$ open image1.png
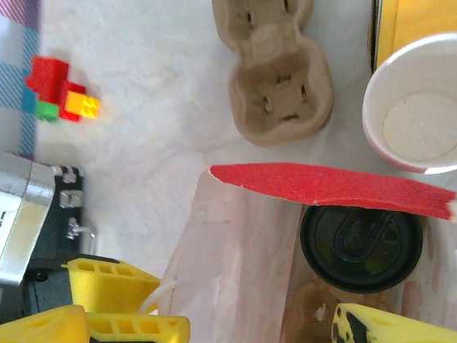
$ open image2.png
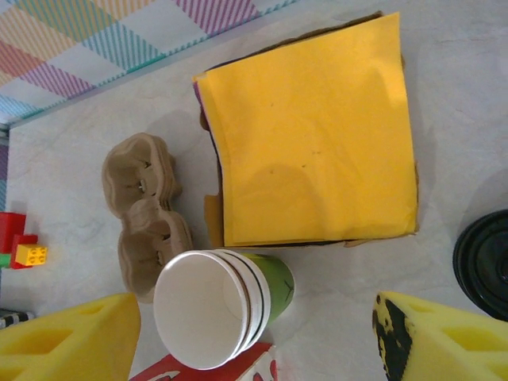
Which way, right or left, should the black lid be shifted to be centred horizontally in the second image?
left
